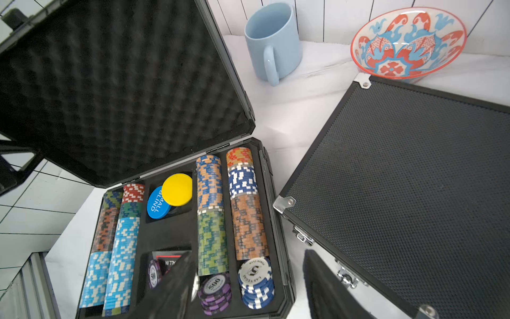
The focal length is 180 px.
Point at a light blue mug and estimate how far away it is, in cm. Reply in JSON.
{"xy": [271, 41], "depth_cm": 30.4}
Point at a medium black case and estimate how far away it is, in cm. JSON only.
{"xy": [400, 179], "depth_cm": 18.4}
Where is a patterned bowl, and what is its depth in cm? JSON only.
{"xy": [408, 41], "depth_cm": 26.8}
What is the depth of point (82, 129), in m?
0.267
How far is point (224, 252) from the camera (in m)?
0.206
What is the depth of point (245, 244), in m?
0.198
